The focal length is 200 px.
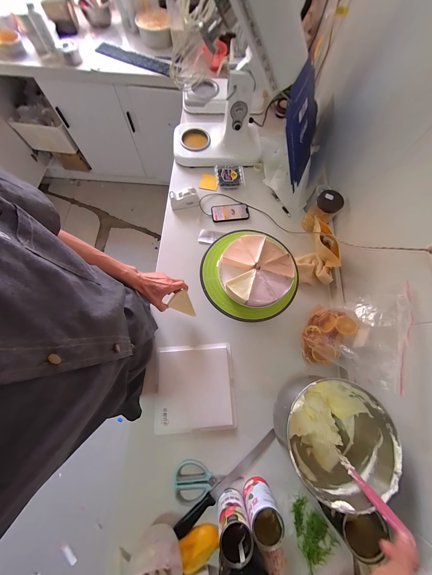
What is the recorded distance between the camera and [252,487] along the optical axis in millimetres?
513

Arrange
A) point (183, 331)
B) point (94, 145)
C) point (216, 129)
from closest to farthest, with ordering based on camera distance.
point (183, 331) → point (216, 129) → point (94, 145)

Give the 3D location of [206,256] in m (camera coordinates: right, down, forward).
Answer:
(-0.030, -0.097, 0.617)

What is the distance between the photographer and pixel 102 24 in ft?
3.671

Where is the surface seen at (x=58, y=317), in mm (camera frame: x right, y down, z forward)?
(-172, 34, 217)

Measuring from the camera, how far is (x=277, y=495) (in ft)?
1.790

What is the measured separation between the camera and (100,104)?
1170mm

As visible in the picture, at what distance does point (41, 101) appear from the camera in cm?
135.4

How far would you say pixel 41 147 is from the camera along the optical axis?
147.0 cm

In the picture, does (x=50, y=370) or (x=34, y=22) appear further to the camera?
(x=34, y=22)

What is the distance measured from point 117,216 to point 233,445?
1.769m

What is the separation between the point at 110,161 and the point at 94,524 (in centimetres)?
194.4

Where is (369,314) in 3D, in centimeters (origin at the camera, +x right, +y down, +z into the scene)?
(37.1, 6.5, 48.0)

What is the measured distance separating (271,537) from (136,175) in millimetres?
2041

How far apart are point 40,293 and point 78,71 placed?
1.525 metres

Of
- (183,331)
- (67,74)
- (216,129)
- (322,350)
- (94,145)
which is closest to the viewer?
(322,350)

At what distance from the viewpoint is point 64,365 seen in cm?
20.7

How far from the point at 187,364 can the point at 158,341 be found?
0.122 meters

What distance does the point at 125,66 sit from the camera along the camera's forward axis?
103.0cm

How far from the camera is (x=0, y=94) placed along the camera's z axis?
1256 millimetres

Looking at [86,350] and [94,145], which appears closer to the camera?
[86,350]

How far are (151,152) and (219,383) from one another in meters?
1.572

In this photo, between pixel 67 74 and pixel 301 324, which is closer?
pixel 301 324
